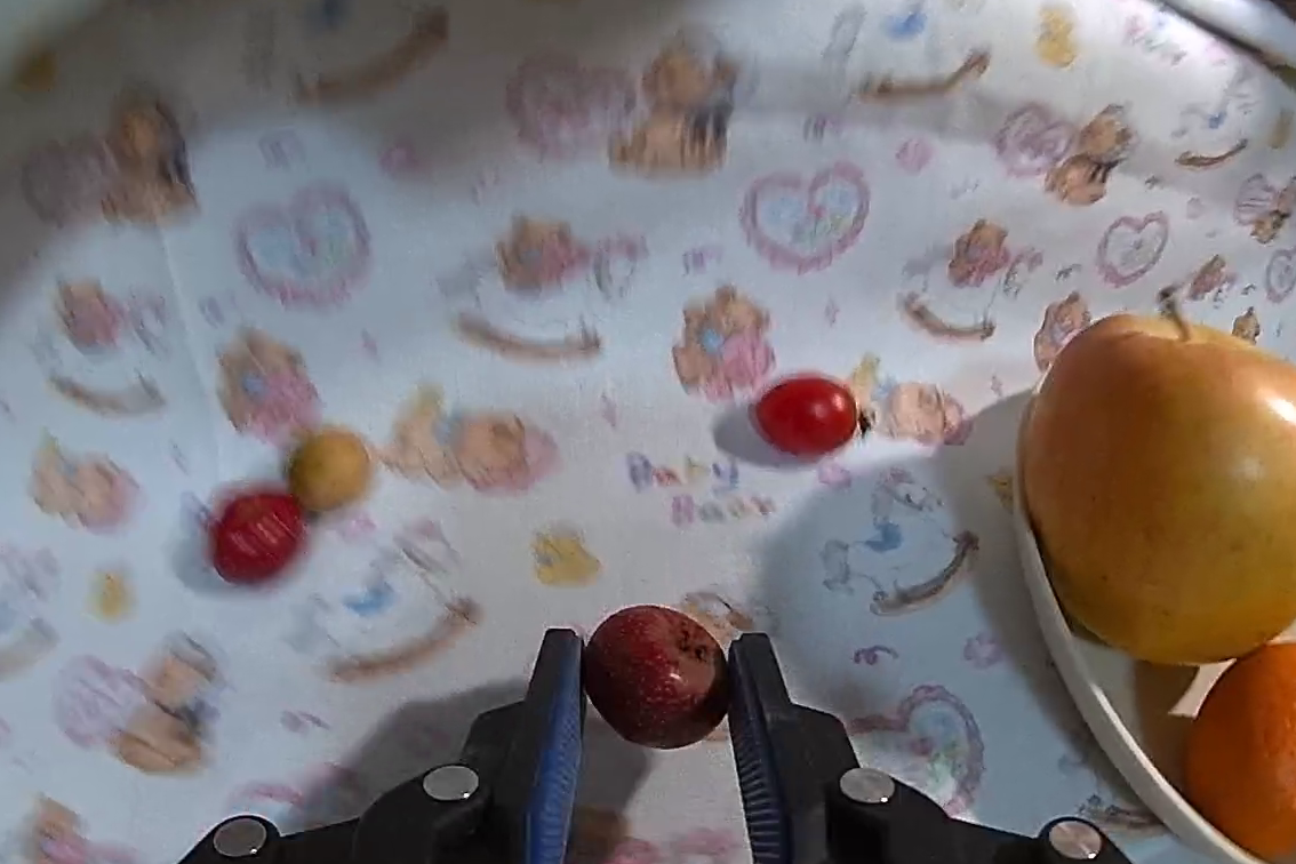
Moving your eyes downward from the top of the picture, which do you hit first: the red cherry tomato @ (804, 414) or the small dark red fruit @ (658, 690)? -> The red cherry tomato
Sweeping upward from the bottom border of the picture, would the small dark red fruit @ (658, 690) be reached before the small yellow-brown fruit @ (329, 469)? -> Yes
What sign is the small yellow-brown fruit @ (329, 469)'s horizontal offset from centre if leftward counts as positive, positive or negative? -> Positive
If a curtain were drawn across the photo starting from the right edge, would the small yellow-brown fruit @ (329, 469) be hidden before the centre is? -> No
